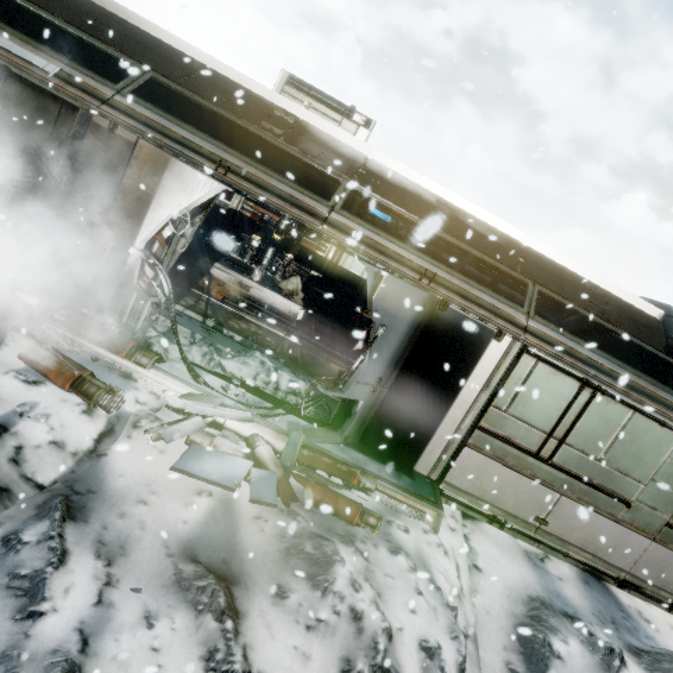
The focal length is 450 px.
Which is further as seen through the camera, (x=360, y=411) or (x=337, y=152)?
(x=337, y=152)

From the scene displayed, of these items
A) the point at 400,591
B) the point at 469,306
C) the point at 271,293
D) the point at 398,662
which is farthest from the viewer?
the point at 271,293

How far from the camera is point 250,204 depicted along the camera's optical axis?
14695mm

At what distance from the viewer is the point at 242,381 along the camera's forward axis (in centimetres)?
737

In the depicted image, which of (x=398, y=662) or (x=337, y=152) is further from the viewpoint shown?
(x=337, y=152)

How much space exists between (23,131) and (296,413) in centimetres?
558

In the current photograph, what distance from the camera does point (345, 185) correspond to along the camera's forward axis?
723cm

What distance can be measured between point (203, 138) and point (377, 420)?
16.9ft

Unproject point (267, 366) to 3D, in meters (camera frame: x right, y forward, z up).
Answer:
(-1.15, 7.77, -0.50)

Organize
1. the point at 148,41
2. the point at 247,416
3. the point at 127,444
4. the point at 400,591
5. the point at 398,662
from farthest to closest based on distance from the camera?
the point at 148,41
the point at 247,416
the point at 127,444
the point at 400,591
the point at 398,662

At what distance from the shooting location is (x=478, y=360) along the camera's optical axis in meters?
6.85

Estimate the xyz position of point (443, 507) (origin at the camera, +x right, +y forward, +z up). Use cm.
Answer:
(164, 678, -258)

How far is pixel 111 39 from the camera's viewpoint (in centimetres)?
806

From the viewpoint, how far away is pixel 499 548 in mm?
6971

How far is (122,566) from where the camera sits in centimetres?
406

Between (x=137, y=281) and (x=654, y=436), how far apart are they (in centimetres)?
817

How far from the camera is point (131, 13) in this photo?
343 inches

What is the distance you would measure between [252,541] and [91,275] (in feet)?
14.3

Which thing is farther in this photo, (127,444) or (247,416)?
(247,416)

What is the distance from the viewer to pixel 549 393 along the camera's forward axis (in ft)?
22.1

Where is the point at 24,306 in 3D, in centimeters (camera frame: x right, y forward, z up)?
(-422, 640, 43)

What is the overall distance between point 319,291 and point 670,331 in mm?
9303

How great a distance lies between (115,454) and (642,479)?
25.2 ft
